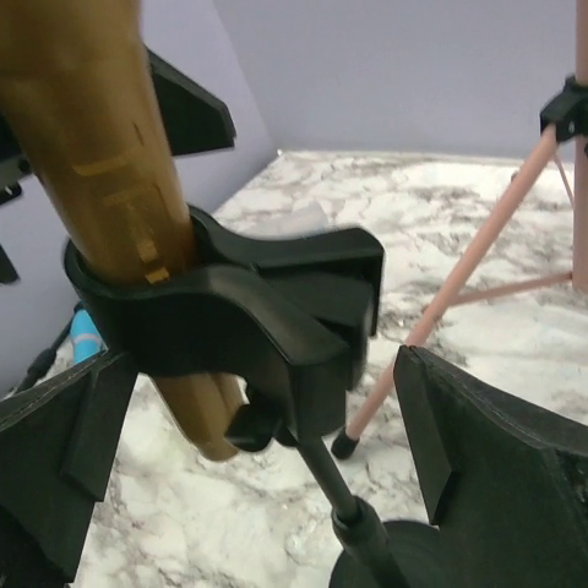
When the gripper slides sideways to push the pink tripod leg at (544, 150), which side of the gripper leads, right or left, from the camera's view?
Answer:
right
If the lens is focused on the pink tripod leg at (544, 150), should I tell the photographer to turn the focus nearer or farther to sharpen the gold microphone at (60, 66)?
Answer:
nearer
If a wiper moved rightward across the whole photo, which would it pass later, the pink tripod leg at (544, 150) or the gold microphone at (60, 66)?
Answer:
the pink tripod leg
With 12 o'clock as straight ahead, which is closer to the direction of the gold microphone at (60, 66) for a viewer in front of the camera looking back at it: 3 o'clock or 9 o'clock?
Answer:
3 o'clock
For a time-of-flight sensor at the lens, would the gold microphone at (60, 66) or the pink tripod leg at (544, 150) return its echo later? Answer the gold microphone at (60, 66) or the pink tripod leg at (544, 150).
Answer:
the pink tripod leg
